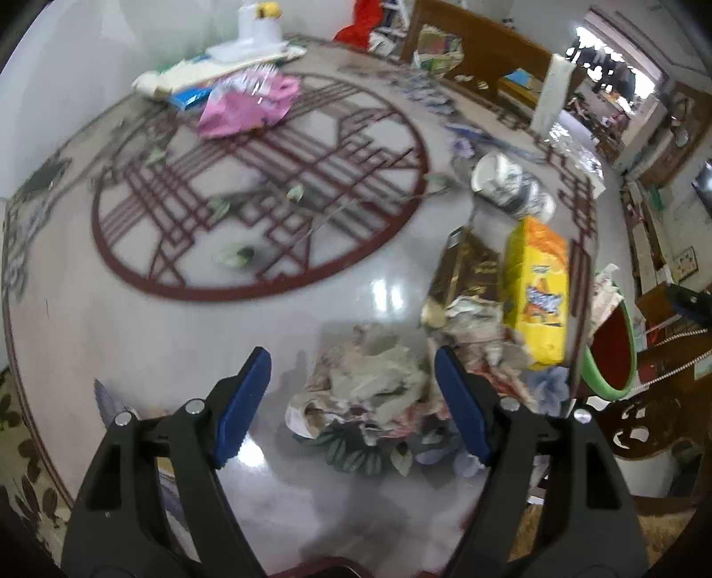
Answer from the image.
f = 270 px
Guess how far the spot at (342,197) is from the lens.
Options: 24.6 cm | 8.5 cm | 41.9 cm | 14.5 cm

24.6 cm

For this image, determine the depth of the spot at (456,395).
Options: 4.0 cm | 8.8 cm | 19.3 cm | 1.8 cm

8.8 cm

Which has the larger distance to the camera, the spot at (335,467) or the spot at (349,254)?
Options: the spot at (335,467) | the spot at (349,254)

the spot at (349,254)

Which of these two is further from the camera: the spot at (585,223), the spot at (317,476)?
Options: the spot at (317,476) | the spot at (585,223)

the spot at (585,223)

how far is the spot at (585,223) from the spot at (154,181) in real life
Options: 31.1 cm | 58.9 cm

58.9 cm

What's the camera's distance to the spot at (154,181)?
Options: 35.3 cm | 53.8 cm | 23.2 cm

23.2 cm

